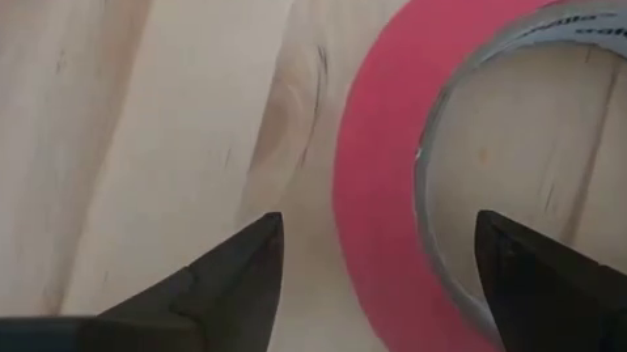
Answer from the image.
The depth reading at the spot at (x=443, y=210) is 11.5 cm.
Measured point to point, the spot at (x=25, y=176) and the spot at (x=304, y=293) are 9.2 cm apart.
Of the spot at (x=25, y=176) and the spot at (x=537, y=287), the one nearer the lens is the spot at (x=537, y=287).
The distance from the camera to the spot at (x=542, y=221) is 11.1 cm.
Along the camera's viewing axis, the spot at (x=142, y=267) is 12.9 cm out.
